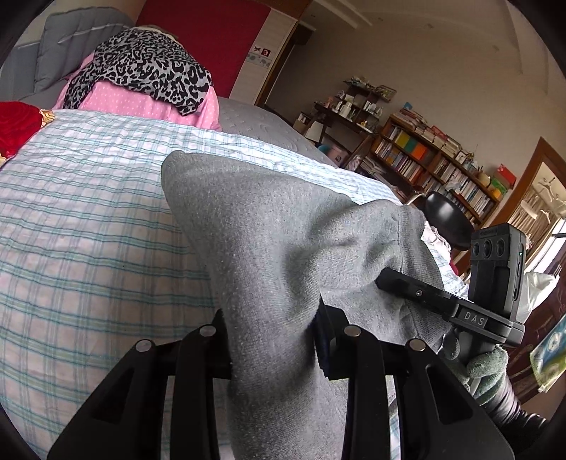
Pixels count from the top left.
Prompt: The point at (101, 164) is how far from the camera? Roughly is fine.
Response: Estimated at 27 centimeters.

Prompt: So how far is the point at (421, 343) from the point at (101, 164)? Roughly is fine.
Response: approx 45 centimeters

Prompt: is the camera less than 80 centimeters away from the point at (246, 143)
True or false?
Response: true

